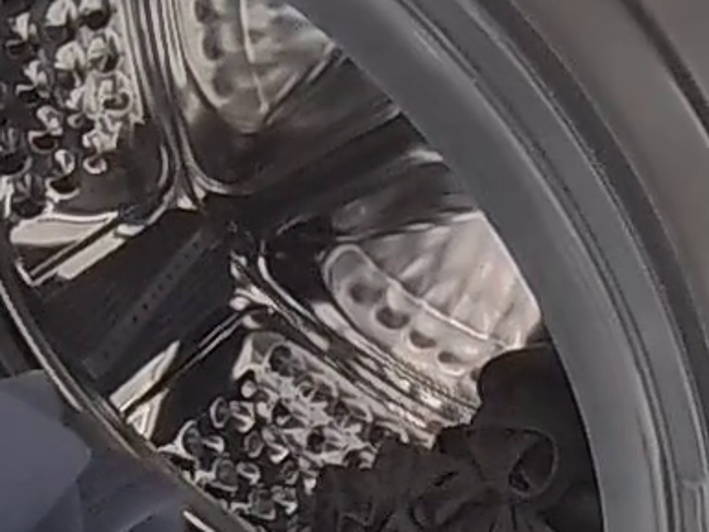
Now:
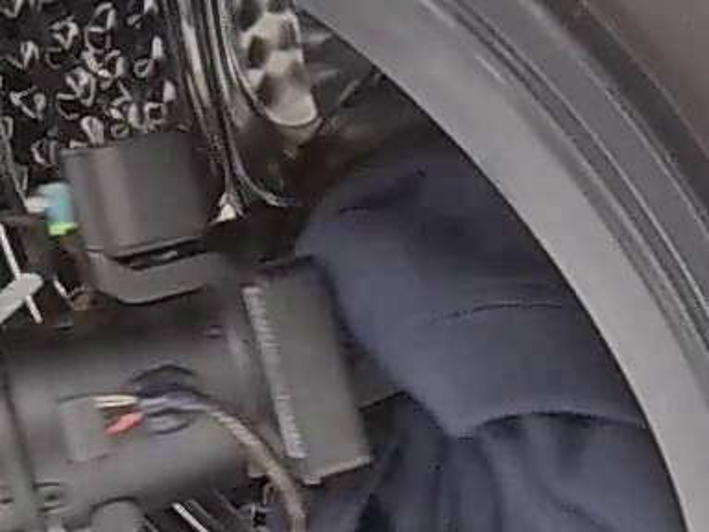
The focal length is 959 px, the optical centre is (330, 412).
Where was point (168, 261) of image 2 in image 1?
moved
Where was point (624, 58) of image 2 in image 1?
[516, 16]
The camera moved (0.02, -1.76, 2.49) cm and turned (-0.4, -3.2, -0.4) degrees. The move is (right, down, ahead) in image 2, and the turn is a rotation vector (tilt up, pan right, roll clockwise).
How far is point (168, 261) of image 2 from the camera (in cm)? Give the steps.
Same point in image 1: it moved, so can't triangulate
Estimated depth: about 21.9 cm
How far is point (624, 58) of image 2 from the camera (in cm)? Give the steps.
Same point in image 1: (516, 16)
Lens distortion: too large to triangulate
Estimated depth: about 11.2 cm
